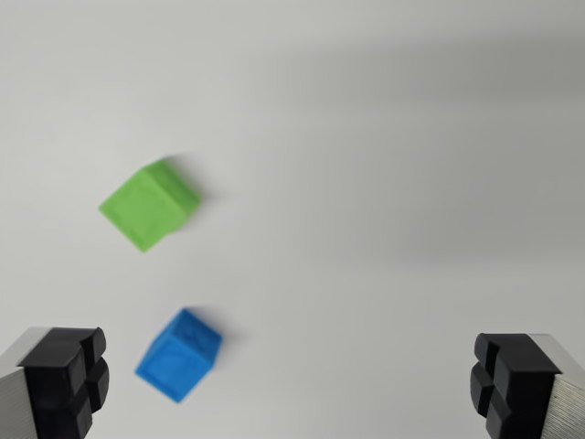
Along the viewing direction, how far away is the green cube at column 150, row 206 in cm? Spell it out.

Forty centimetres

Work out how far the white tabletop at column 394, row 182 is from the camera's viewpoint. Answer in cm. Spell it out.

Forty-four centimetres

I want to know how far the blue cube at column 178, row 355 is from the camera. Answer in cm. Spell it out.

Forty-three centimetres

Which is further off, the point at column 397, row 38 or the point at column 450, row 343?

The point at column 450, row 343

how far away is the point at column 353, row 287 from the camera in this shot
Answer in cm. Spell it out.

Forty-seven centimetres

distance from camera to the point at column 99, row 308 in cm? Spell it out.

Forty-eight centimetres

